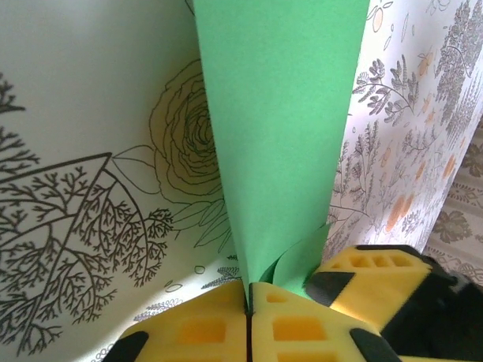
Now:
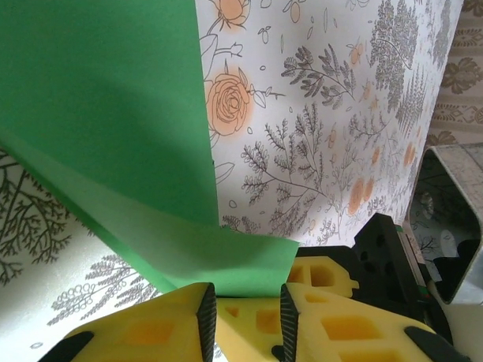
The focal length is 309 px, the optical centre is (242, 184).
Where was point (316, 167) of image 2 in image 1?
[365, 188]
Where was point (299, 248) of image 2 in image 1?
moved
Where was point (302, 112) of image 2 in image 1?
[364, 131]
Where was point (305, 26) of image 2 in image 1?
[383, 35]
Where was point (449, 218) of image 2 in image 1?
moved
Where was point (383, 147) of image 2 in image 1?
[428, 162]
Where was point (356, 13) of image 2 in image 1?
[434, 18]
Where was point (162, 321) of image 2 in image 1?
on the gripper
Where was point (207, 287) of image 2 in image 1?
on the gripper
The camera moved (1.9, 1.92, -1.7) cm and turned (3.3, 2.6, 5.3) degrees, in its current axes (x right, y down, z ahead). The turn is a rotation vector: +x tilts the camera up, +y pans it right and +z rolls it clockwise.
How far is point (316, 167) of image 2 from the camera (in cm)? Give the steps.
Same point in image 1: (365, 188)
Lens distortion: small
Corrected for the turn = (365, 188) rotated by (-3.3, -2.6, -5.3) degrees = (350, 195)
Disparity in x = 350 − 316 = 34 px
Pixels from centre = 350 − 242 = 108 px
Depth = (focal length × move right − pixels from centre × move ahead) / disparity = (309 × 1.9 − 108 × (-1.7)) / 34 = (587.1 − (-183.6)) / 34 = 770.7 / 34 = 22.7 cm
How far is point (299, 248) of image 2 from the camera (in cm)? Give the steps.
Same point in image 1: it moved, so can't triangulate
Estimated depth ≈ 14.4 cm
